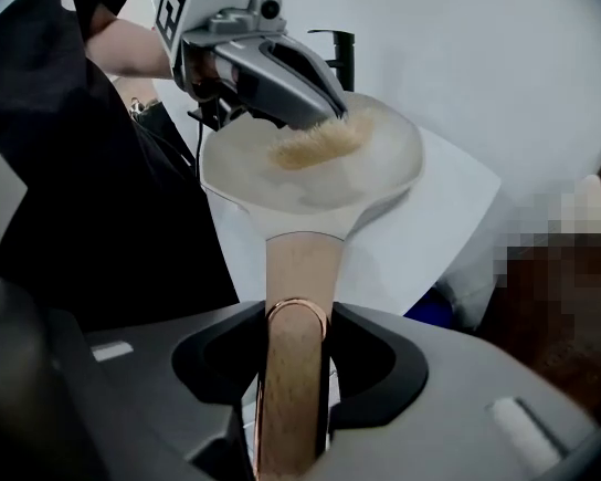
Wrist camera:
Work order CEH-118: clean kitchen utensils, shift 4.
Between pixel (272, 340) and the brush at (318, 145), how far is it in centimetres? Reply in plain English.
Estimated: 11.5 centimetres.
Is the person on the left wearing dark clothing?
Yes, it's black.
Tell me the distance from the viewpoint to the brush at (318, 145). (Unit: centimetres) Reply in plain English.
I'd say 9.7 centimetres.
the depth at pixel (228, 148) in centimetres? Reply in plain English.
Estimated at 21.3 centimetres.
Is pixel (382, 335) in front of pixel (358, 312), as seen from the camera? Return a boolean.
True
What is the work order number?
CEH-118
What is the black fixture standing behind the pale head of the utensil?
A tap.
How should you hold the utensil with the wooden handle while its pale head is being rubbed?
Keep a firm, steady grip on the handle so the head doesn't twist.
